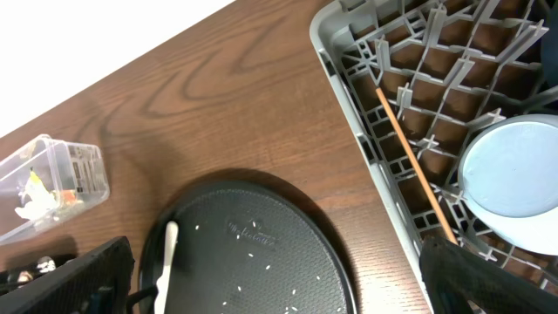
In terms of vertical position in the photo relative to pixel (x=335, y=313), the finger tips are further up.
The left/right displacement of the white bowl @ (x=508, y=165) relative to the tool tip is 19.0 centimeters to the right.
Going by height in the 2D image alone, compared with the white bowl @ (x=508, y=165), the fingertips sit lower.
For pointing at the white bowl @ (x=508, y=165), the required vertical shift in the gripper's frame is down.
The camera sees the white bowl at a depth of 23.0 centimeters.
